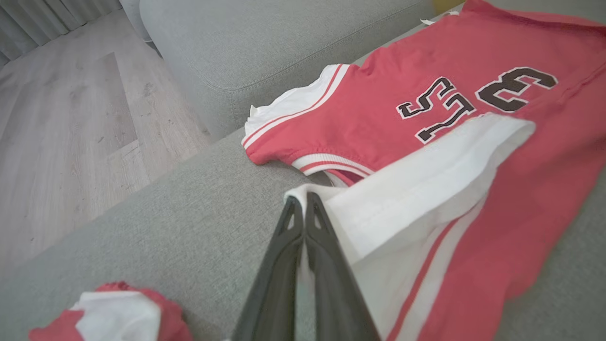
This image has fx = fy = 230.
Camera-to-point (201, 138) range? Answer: 82.8 cm
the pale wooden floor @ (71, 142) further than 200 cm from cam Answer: no
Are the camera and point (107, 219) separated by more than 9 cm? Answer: yes
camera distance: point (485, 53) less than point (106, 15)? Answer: yes
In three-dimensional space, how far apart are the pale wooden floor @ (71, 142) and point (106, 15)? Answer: 216.8 cm
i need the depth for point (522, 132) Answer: 13.2 cm
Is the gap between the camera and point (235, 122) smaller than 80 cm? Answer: yes
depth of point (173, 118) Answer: 93.2 cm
